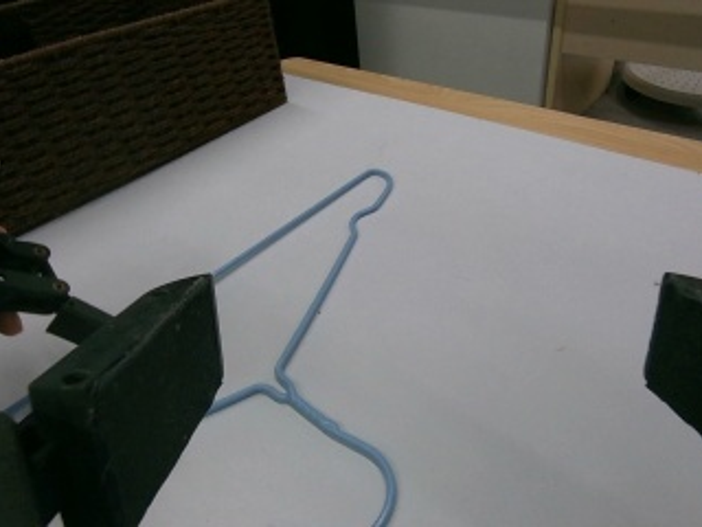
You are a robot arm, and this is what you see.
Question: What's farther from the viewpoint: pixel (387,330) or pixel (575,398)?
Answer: Pixel (387,330)

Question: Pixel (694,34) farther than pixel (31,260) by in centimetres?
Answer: 83.8 centimeters

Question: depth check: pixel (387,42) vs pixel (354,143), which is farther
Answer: Pixel (387,42)

